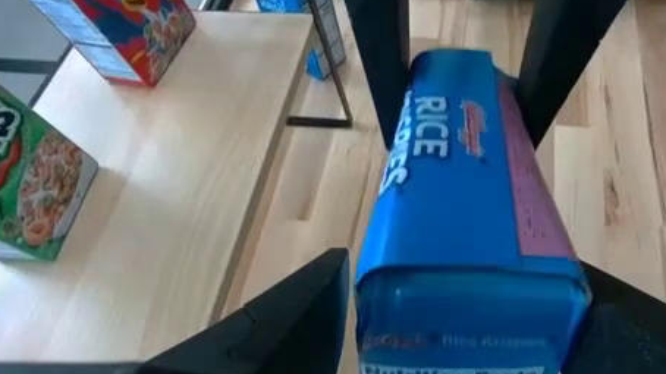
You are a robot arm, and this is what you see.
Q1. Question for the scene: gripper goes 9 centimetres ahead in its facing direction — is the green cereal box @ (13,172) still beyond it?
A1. yes

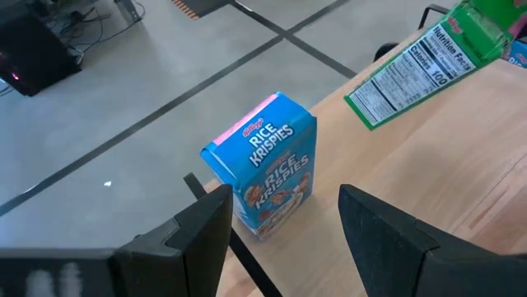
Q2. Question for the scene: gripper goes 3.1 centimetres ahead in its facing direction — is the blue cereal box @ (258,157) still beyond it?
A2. yes

